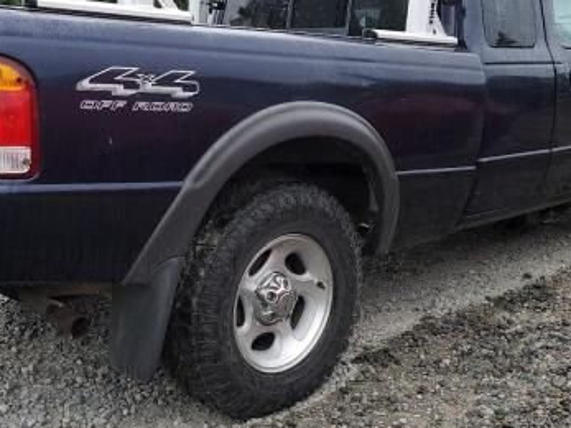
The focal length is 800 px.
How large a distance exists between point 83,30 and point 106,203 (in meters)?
0.51

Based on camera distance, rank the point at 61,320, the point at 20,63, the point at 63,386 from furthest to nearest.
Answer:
the point at 63,386 → the point at 61,320 → the point at 20,63

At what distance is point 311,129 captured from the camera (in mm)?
2891

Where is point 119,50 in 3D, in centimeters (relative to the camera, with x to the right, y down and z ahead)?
(-49, -48, 235)

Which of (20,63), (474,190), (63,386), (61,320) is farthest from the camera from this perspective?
(474,190)

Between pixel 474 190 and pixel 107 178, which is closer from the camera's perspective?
pixel 107 178

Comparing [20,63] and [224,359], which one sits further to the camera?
[224,359]

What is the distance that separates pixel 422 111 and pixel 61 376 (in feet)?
6.13

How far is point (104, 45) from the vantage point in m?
2.33

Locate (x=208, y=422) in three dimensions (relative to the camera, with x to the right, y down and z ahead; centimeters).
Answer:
(-29, 78, 299)

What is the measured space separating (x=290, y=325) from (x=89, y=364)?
922 mm

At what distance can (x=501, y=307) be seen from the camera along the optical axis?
4.29 m

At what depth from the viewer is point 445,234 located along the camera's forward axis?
12.7 feet

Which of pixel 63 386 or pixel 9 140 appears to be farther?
pixel 63 386

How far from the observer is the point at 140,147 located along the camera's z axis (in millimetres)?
2422

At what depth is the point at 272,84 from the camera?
279 centimetres

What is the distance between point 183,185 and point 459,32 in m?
1.82

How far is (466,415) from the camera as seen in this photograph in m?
3.09

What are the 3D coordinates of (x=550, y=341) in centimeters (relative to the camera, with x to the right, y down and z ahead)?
(124, 60, 384)

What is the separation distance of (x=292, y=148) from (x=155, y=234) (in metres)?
0.71

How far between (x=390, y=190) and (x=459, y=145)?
1.67 feet

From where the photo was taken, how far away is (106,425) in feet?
9.61

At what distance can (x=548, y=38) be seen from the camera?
4232 mm
